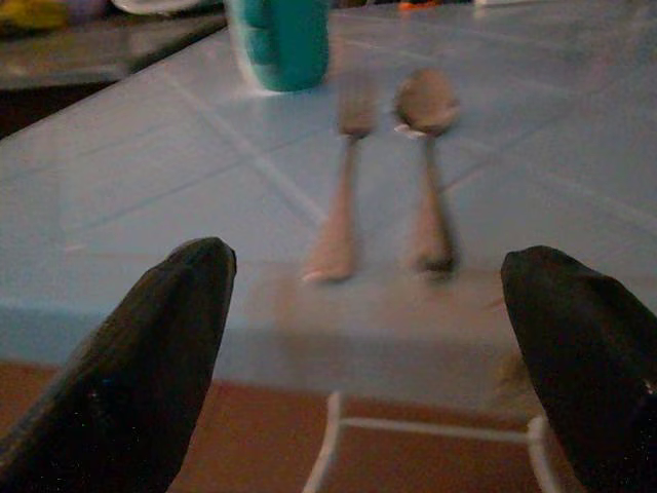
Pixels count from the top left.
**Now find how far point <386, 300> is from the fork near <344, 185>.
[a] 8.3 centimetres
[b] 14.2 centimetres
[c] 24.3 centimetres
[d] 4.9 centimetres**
a

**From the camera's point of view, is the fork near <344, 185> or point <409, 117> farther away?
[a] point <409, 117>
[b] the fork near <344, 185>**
a

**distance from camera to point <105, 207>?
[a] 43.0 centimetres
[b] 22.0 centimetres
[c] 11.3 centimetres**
b

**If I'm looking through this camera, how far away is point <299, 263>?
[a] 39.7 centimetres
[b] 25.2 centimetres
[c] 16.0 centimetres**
c

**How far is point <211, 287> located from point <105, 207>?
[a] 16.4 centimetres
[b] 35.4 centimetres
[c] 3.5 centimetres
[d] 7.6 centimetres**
a

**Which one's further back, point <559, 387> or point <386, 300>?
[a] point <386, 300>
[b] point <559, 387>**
a

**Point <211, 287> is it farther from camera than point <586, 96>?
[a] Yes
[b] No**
b

